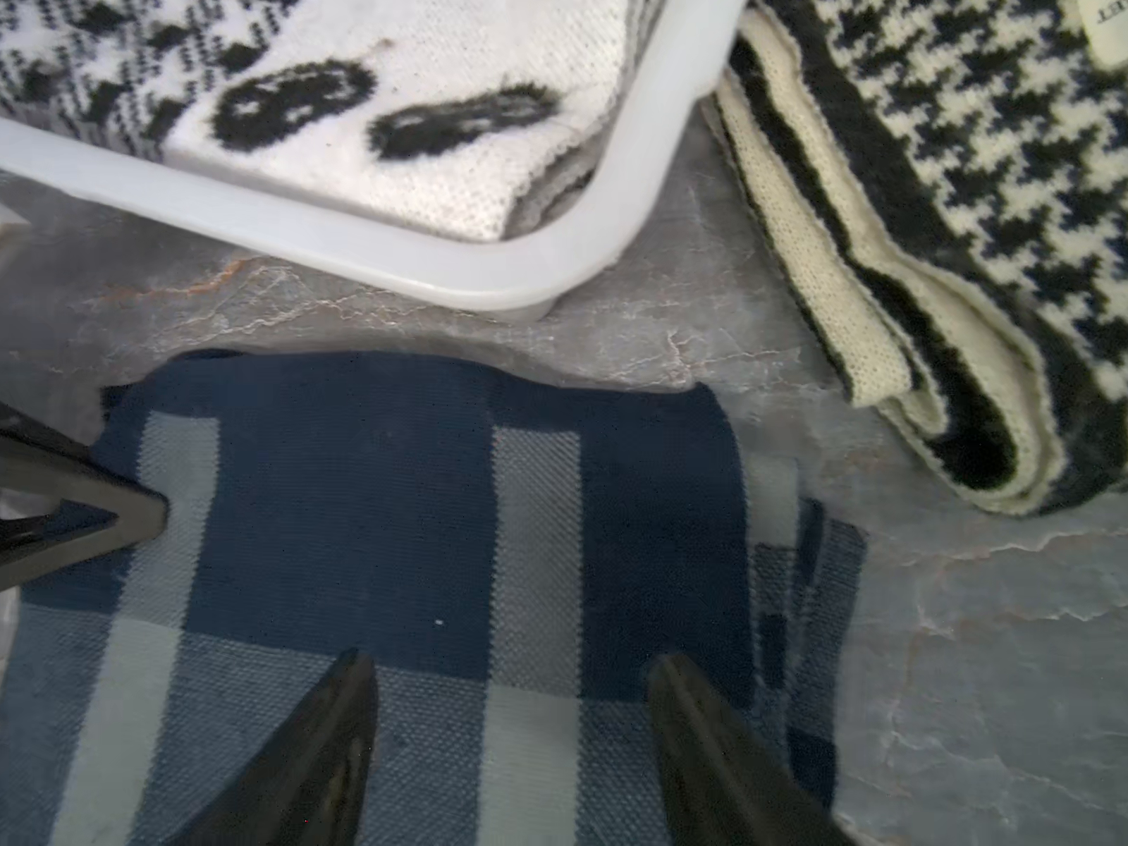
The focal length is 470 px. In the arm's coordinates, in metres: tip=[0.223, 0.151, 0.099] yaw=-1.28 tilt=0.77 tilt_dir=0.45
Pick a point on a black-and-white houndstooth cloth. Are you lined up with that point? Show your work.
Black-and-white houndstooth cloth: pixel (959, 168)
Where the gripper would land if lowered straight down: (536, 643)
Gap right in the image ≈ 0.142 m
Gap up in the image ≈ 0.139 m
Image right, in the arm's axes = (cos(yaw), sin(yaw)) = (cos(-1.28), sin(-1.28)) = (0.287, -0.958)
Image up, in the arm's axes = (-sin(yaw), cos(yaw)) = (0.958, 0.287)
Move = gap right × image right + gap up × image up = 0.142 × (0.287, -0.958) + 0.139 × (0.958, 0.287) = (0.174, -0.096) m
Goal = tip + move = (0.223, 0.151) + (0.174, -0.096) = (0.397, 0.055) m
Length of the move = √(0.174² + (-0.096)²) = 0.199 m
Lined up (within 0.02 m)? 0.199 ≥ 0.02, so no
